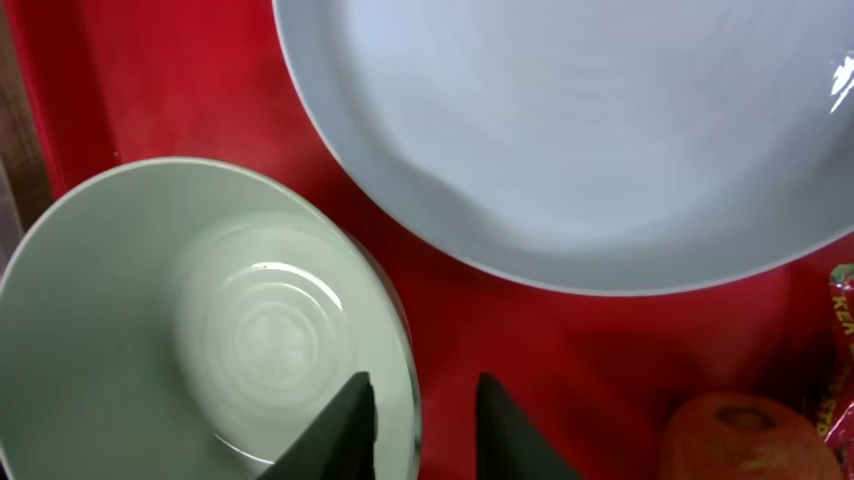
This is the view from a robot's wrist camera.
If the end effector should aim straight at the carrot at pixel column 734, row 434, what in-plane move is needed, in centimetres? No need to be exact. Say it as you would aloud.
seven centimetres right, then one centimetre down

how far away is the large pale-blue plate at pixel column 573, row 132 from the camera in this shot
(in centimetres) No need to be exact. Say it as you would aloud.
thirteen centimetres

how much to nudge the hand left or right for the mint bowl at pixel column 160, row 334
(in centimetres) No need to be exact. Say it as you would aloud.
nine centimetres left

tcp to the mint bowl at pixel column 160, row 334 along the approach axis, how far
(in centimetres) No need to be exact. Say it as you would aloud.
five centimetres

Compared with the jaws, is the large pale-blue plate at pixel column 573, row 132 on the left or the right?
right

State the up/down offset of the large pale-blue plate at pixel column 573, row 132 from the gripper's pointing line in the gripper frame. (in centimetres) No need to be exact. Say it as you would aloud.
four centimetres up

